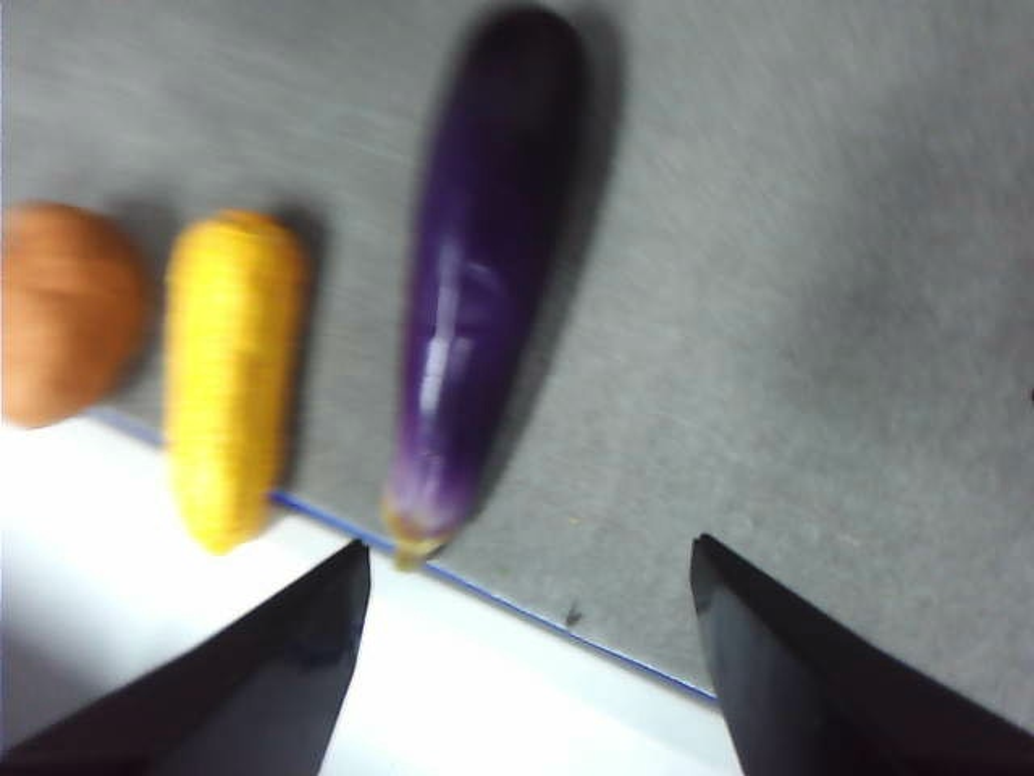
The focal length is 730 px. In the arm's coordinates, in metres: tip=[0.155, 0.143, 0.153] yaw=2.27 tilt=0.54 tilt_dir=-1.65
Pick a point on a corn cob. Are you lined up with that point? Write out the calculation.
Corn cob: at (235, 372)
Spot straight below the gripper: (685, 475)
Gap right in the picture: about -0.154 m
Gap up in the picture: about 0.033 m
Picture right, in the arm's axes = (cos(yaw), sin(yaw)) = (cos(2.27), sin(2.27)) = (-0.644, 0.765)
Picture up, in the arm's axes = (-sin(yaw), cos(yaw)) = (-0.765, -0.644)
Move = gap right * picture right + gap up * picture up = -0.154 * (-0.644, 0.765) + 0.033 * (-0.765, -0.644) = (0.074, -0.139) m
New position = tip + move = (0.155, 0.143) + (0.074, -0.139) = (0.229, 0.004) m
Length of the move = sqrt(0.074^2 + (-0.139)^2) = 0.157 m
Lined up (within 0.02 m)? 0.157 >= 0.02, so no
